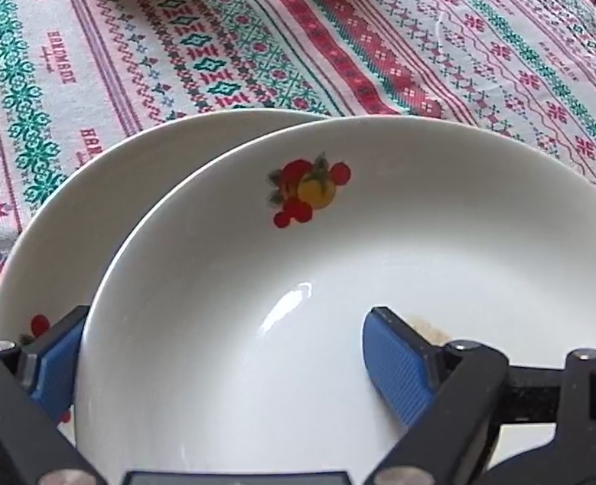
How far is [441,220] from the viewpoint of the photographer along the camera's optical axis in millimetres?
181

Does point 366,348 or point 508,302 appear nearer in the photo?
point 366,348

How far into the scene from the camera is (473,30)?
0.346 m

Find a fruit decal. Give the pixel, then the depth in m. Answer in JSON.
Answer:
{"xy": [315, 191], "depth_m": 0.173}

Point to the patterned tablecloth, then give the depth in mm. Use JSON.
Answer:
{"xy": [243, 35], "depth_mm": 281}

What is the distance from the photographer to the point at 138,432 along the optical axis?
129 millimetres

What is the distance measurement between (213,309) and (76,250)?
0.150 feet

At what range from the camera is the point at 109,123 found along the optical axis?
0.752 feet

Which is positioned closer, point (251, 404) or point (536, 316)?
point (251, 404)

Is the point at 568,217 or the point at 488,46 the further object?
the point at 488,46

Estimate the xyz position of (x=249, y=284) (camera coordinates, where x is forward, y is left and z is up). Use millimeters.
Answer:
(162, 14, -12)

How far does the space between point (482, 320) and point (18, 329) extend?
0.136m

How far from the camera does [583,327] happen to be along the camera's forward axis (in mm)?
168

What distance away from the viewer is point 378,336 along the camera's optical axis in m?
0.143

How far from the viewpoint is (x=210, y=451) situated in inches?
5.48

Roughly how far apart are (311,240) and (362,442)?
0.062 meters

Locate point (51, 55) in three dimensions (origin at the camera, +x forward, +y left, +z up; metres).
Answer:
(0.240, 0.115, 0.087)

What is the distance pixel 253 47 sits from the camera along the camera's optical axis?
0.279 metres

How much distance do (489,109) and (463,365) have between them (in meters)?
0.233
